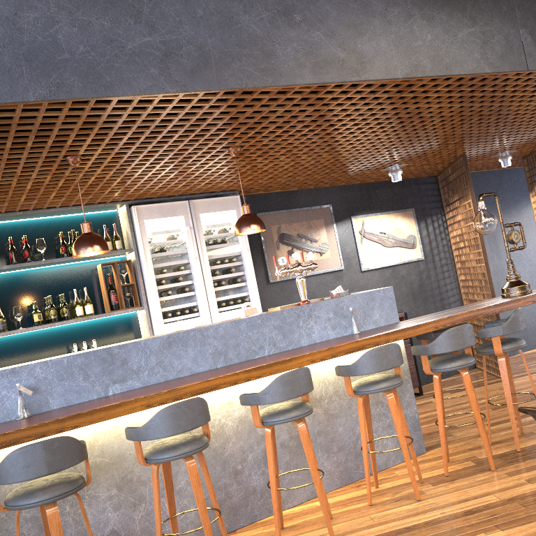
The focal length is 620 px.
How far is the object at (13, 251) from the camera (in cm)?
557.0
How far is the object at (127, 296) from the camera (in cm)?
608.8
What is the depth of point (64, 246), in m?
5.808
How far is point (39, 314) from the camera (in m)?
5.665
